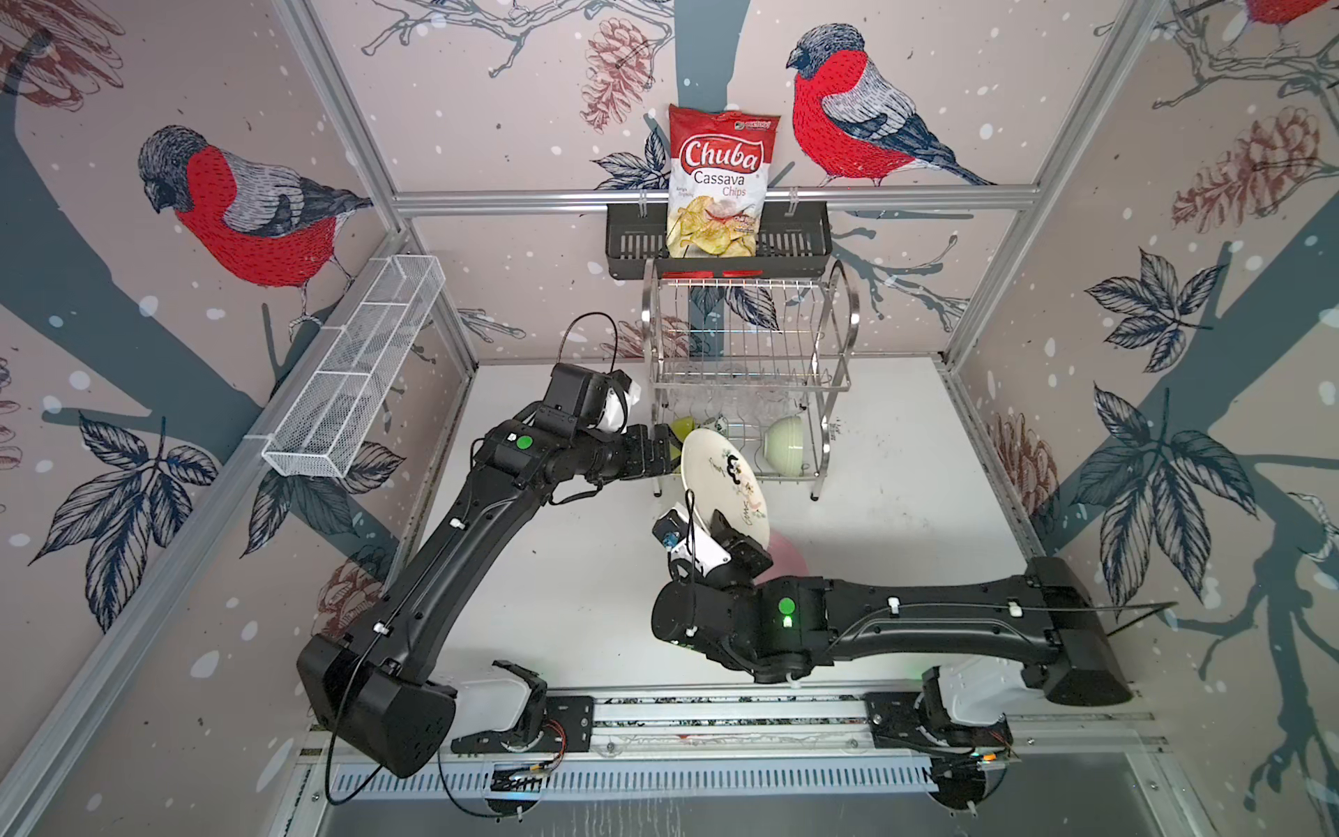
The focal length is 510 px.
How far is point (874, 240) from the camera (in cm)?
104.7
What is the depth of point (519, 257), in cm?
107.4
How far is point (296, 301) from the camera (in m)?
0.761
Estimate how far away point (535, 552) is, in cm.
92.3
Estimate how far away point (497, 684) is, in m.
0.588
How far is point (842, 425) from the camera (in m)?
1.113
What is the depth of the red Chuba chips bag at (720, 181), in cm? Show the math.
Endpoints: (669, 181), (770, 181)
True size ≈ 17.1 cm
Size in the image = 770 - 669 = 101 px
Depth = focal length × true size / size in the image = 510 × 17.1 / 101 = 86.3 cm
